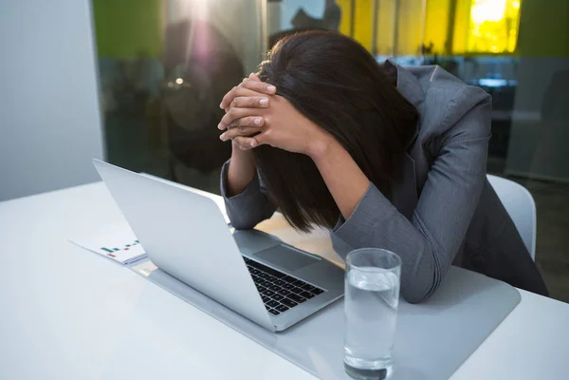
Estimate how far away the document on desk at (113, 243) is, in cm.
98.1
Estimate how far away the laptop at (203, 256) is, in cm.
70.2
